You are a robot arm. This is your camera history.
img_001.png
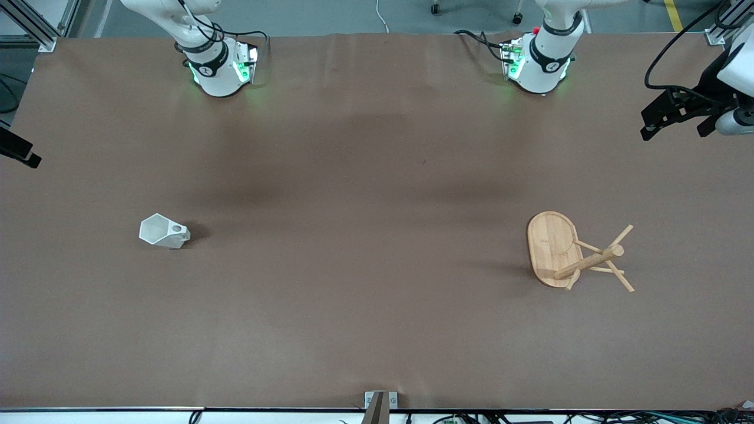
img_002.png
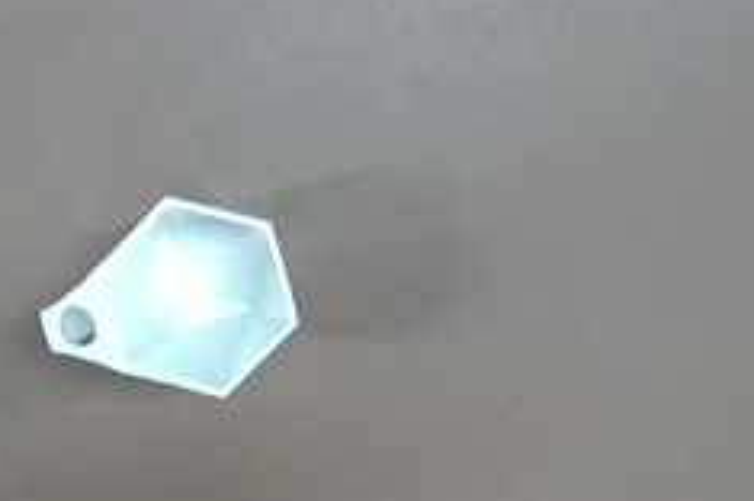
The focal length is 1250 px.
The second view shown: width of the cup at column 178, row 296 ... 9.9 cm
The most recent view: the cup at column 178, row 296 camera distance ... 59.4 cm
